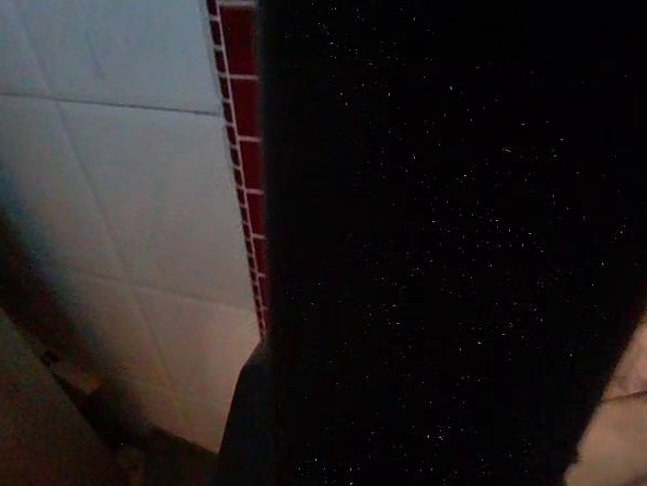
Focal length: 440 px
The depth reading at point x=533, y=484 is six centimetres.
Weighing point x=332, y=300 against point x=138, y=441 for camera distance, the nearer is point x=332, y=300.
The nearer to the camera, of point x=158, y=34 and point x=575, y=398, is point x=575, y=398.
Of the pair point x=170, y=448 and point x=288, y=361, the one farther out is point x=170, y=448.
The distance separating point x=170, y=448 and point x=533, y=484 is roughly eighty-nine centimetres.
